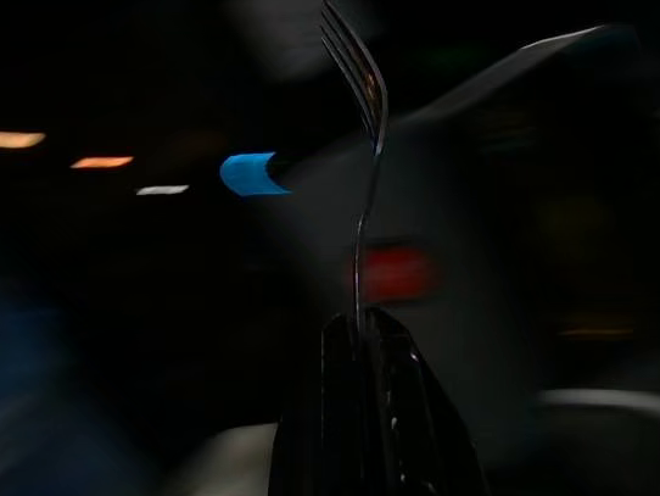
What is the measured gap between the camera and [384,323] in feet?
0.315

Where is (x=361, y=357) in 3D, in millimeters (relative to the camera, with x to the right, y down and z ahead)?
(5, 19, 85)

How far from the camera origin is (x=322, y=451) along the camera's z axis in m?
0.069

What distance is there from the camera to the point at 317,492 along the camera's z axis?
65mm

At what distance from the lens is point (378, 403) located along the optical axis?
7.4cm

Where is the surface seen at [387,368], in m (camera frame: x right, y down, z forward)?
(0.010, 0.020, 0.081)

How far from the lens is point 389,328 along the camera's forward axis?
94 mm

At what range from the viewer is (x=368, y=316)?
0.326ft

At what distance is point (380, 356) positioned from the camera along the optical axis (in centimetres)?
8.5

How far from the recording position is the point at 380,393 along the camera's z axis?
0.251ft

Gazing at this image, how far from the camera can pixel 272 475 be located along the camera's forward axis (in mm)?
70

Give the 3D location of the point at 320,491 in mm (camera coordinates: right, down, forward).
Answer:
(-1, 32, 65)
